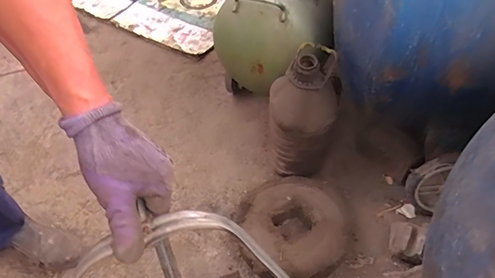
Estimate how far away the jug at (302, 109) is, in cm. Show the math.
Edge pixels: (307, 42), (306, 177)
Physical size: about 30.2 cm
Size in the image = sqrt((307 - 306)^2 + (177 - 42)^2) = 135 px
Focal length: about 390 px
Distance from the camera = focal length * physical size / size in the image = 390 * 30.2 / 135 = 87.2 cm
